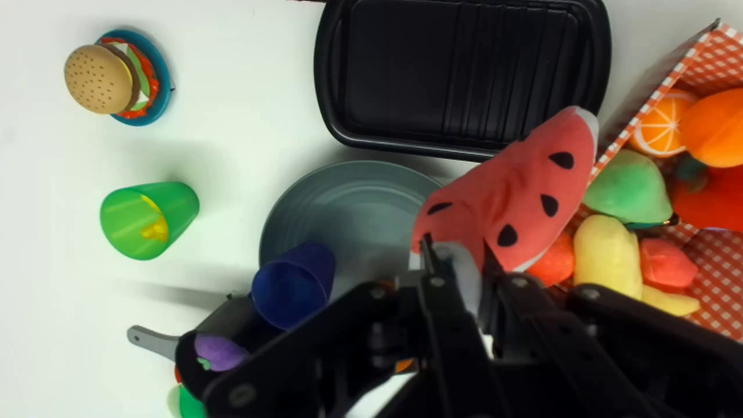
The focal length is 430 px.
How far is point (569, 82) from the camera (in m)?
0.390
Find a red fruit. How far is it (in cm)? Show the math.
Position in the image: (711, 200)
Edge pixels: (706, 170), (706, 227)
Span in the image = 227 - 170 = 57 px
Real span ≈ 4.7 cm
Distance = focal length * real span / span in the image = 430 * 4.7 / 57 = 35.5 cm
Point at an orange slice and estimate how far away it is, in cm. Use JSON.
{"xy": [662, 126], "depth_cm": 34.3}
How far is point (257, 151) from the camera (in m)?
0.475
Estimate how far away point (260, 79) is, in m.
0.448
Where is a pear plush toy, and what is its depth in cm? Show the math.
Position in the image: (630, 186)
Edge pixels: (620, 221), (650, 159)
Span in the image = sqrt((650 - 620)^2 + (221 - 159)^2) = 69 px
Real span ≈ 5.6 cm
Distance = focal length * real span / span in the image = 430 * 5.6 / 69 = 34.9 cm
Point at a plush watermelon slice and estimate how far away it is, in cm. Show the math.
Position in the image: (539, 186)
Edge pixels: (487, 161), (545, 251)
Span in the image = sqrt((545 - 487)^2 + (251 - 161)^2) = 107 px
Real span ≈ 4.6 cm
Distance = focal length * real span / span in the image = 430 * 4.6 / 107 = 18.5 cm
